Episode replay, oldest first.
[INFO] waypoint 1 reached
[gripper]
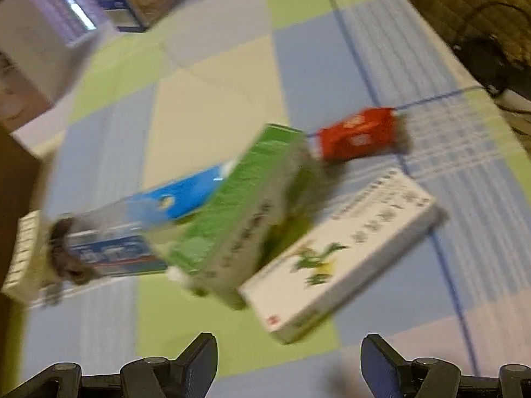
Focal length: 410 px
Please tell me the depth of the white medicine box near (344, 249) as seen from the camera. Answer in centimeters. about 23.9 cm
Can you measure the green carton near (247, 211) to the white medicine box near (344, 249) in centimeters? about 6.2 cm
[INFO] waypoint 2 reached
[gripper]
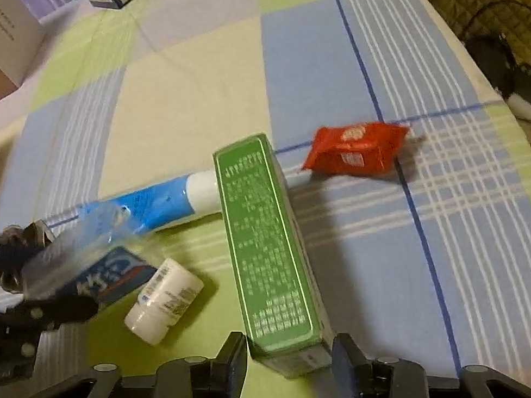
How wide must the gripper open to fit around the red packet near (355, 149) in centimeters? about 3.2 cm
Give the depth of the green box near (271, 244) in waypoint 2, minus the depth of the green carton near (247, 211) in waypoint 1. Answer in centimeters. -8.5 cm
